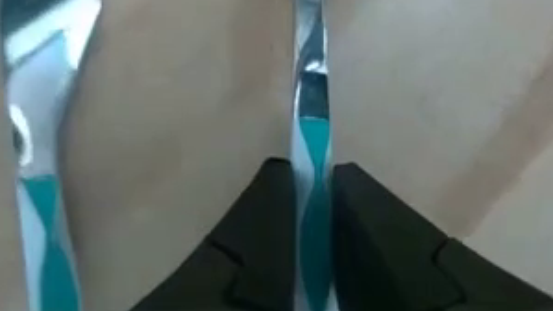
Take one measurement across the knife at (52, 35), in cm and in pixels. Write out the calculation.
Actual size ≈ 1.6 cm
Endpoints: (0, 42), (94, 31)
Apparent size = √((94 − 0)² + (42 − 31)²) = 95 px
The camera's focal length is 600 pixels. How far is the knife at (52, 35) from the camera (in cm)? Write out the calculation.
Depth = focal length × actual size ÷ apparent size = 600 × 1.6 ÷ 95 = 10.1 cm
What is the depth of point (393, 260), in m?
0.07
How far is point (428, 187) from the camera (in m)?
0.11
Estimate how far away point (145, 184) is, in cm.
10.4
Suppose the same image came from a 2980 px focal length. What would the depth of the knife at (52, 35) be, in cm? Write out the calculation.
Depth = focal length × actual size ÷ apparent size = 2980 × 1.6 ÷ 95 = 50.2 cm
